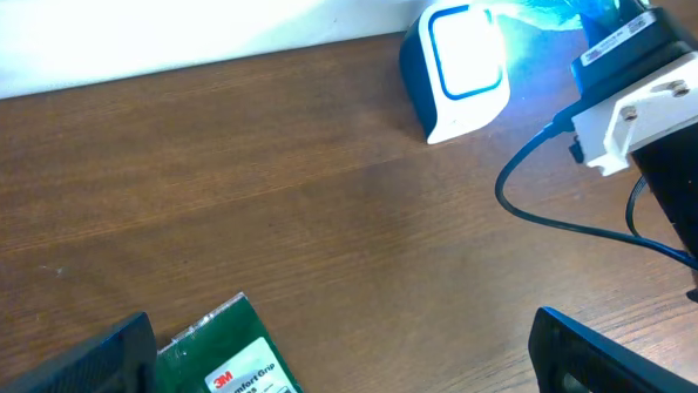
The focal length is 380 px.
How far off is the point at (340, 106) from whoever took this picture in cm? -> 42.2 centimetres
Q: distance between the point at (275, 237) and the point at (292, 188) in cm? -> 5.3 centimetres
What distance is the point at (313, 304) from the camera at in cm? -> 37.3 centimetres
How far away does the point at (25, 311) sit from the point where this was shot in cm? -> 32.4 centimetres
Tell me the distance from the camera to the point at (292, 188). I need it in cm. -> 39.3 centimetres
What distance is there between the point at (285, 358) and the point at (25, 311) in cm? -> 23.0 centimetres
